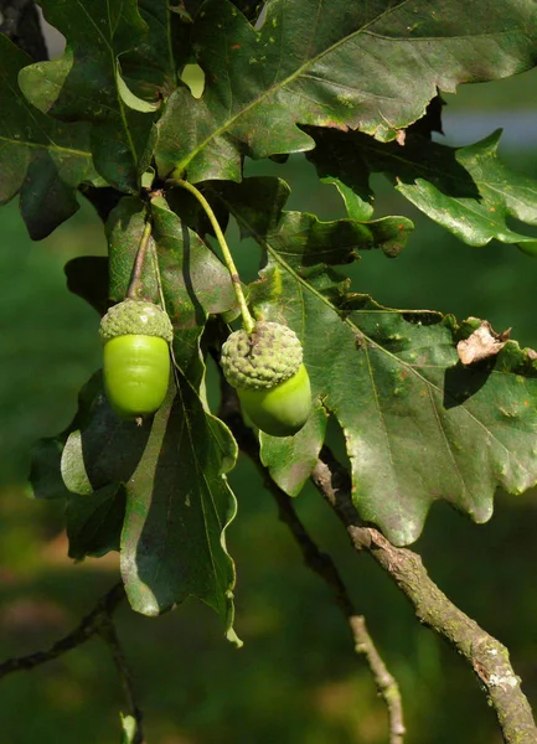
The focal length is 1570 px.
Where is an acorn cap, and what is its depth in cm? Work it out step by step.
Position in the image: (261, 356)
Edges: (222, 368), (300, 344)
Apparent size = √((300 − 222)² + (368 − 344)²) = 82 px
Physical size ≈ 1.8 cm
Depth = focal length × physical size / apparent size = 1570 × 1.8 / 82 = 34.5 cm
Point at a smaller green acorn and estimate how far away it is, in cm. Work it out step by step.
Position in the image: (135, 357)
Edges: (134, 418), (137, 300)
Apparent size = √((137 − 134)² + (418 − 300)²) = 118 px
Physical size ≈ 2.5 cm
Depth = focal length × physical size / apparent size = 1570 × 2.5 / 118 = 33.3 cm
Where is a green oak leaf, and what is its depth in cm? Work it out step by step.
Position in the image: (155, 499)
Edges: (98, 375), (235, 640)
Apparent size = √((235 − 98)² + (640 − 375)²) = 298 px
Physical size ≈ 7.0 cm
Depth = focal length × physical size / apparent size = 1570 × 7.0 / 298 = 36.9 cm
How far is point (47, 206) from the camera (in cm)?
38.3
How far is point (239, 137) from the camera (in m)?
0.365
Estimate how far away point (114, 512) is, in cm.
40.5
